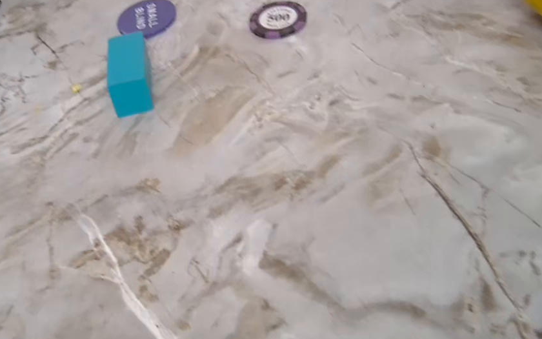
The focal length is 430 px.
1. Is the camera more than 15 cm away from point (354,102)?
Yep
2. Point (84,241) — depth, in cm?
21.4 cm
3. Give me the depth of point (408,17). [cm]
32.0 cm
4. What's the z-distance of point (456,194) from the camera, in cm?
22.6 cm
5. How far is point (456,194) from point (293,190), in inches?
2.9 in
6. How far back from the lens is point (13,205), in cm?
23.2 cm
